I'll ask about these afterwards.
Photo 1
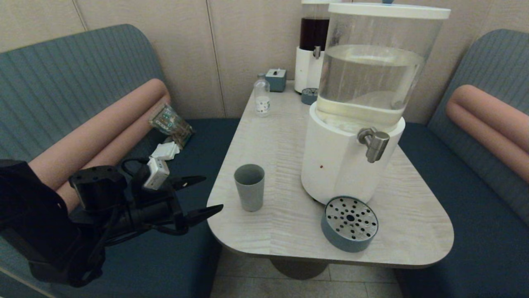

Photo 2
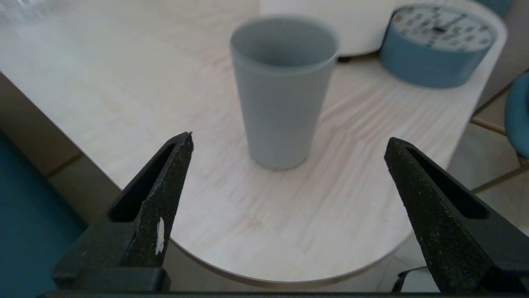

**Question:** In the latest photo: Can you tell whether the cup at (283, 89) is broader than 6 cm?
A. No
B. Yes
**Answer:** B

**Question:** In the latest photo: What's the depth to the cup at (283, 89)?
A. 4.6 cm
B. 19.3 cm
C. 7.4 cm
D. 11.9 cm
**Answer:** B

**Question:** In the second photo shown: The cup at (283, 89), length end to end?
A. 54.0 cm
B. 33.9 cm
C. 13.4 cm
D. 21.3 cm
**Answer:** C

